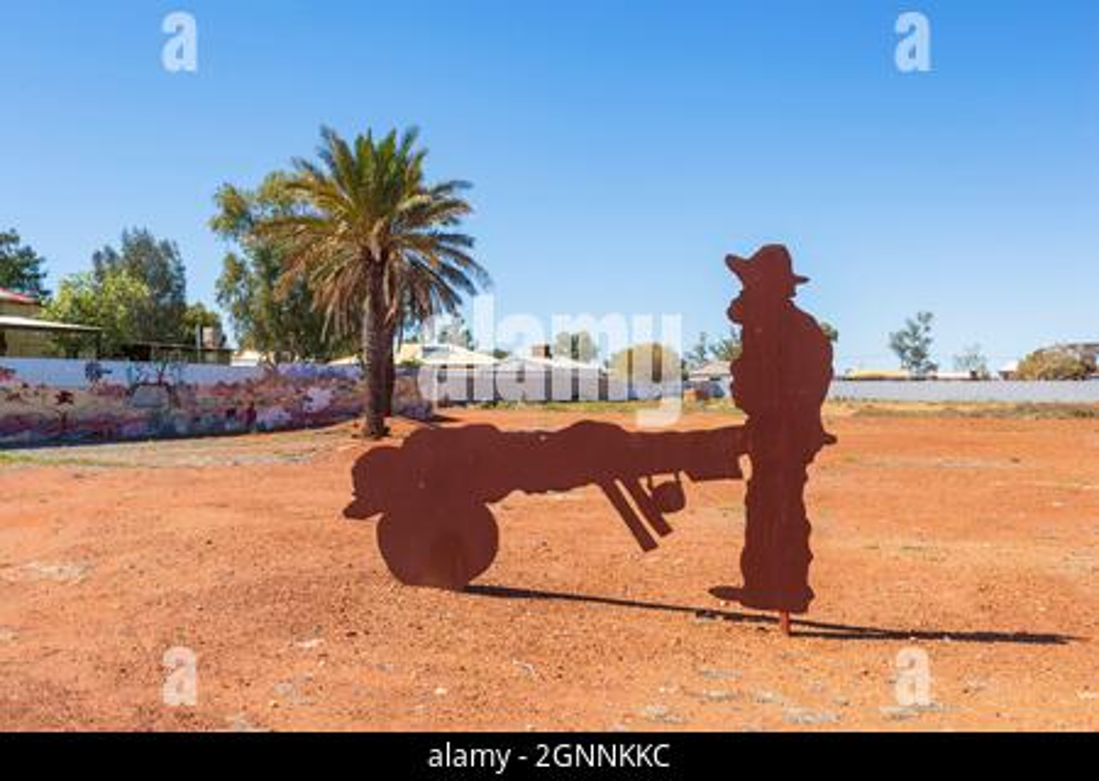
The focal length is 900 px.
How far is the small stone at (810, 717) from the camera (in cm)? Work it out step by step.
Edges: (783, 715), (838, 718)
Physical size ~ 29.7 cm
Size in the image = sqrt((838 - 783)**2 + (718 - 715)**2) = 55 px
Depth = focal length * physical size / size in the image = 900 * 29.7 / 55 = 486.0 cm
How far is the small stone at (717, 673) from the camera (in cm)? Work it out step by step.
Edges: (699, 673), (739, 673)
Physical size ~ 25.3 cm
Size in the image = 739 - 699 = 40 px
Depth = focal length * physical size / size in the image = 900 * 25.3 / 40 = 569.2 cm
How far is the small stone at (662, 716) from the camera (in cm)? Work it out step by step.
Edges: (639, 712), (685, 717)
Physical size ~ 24.6 cm
Size in the image = sqrt((685 - 639)**2 + (717 - 712)**2) = 46 px
Depth = focal length * physical size / size in the image = 900 * 24.6 / 46 = 481.3 cm
